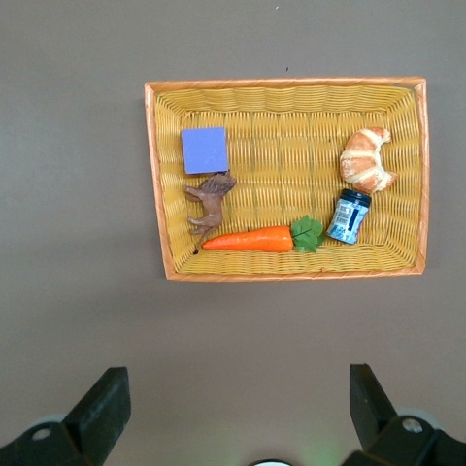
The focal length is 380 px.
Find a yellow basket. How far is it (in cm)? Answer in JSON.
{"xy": [289, 126], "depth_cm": 58.1}
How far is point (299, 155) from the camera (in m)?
0.590
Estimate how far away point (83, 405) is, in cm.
11.9
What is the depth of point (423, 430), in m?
0.101
